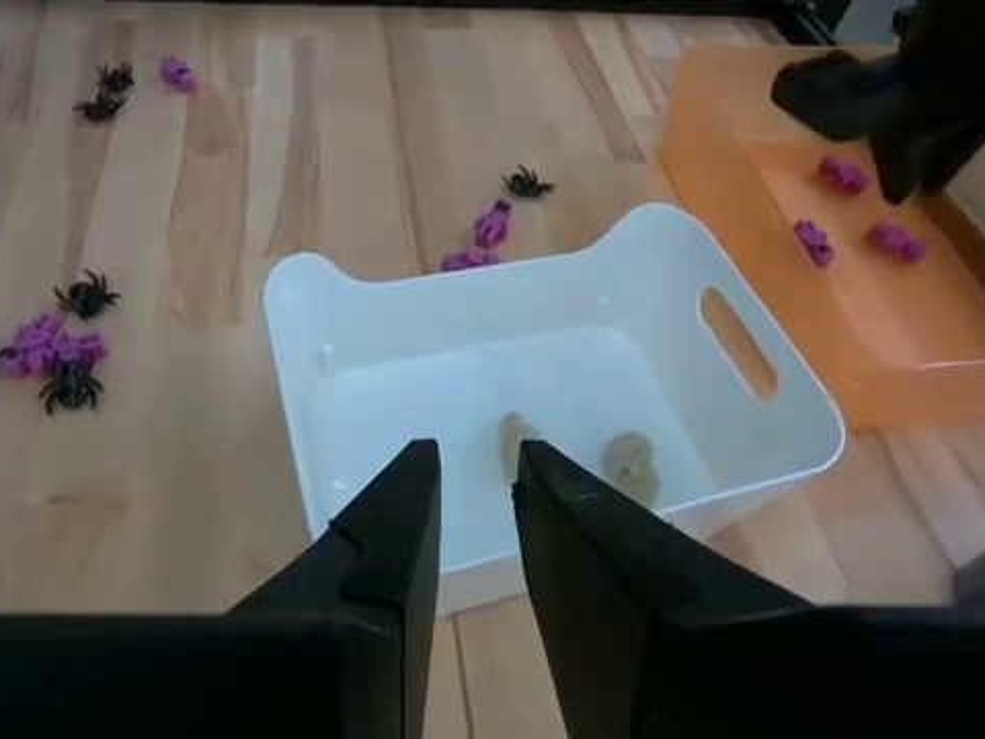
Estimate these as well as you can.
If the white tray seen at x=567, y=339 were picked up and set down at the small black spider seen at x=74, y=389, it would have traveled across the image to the left.
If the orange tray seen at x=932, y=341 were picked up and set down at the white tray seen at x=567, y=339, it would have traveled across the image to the left.
